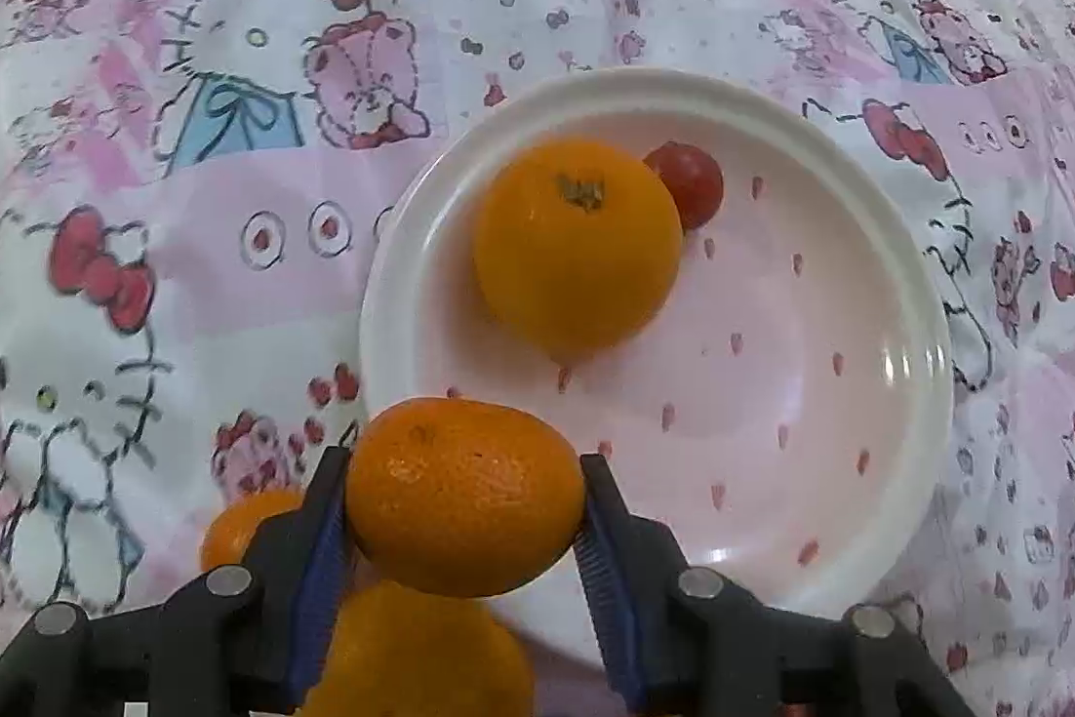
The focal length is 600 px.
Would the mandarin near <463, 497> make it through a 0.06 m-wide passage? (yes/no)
Yes.
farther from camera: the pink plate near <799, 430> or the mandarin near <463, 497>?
The pink plate.
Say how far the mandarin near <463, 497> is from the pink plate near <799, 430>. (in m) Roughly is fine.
Approximately 0.15 m.
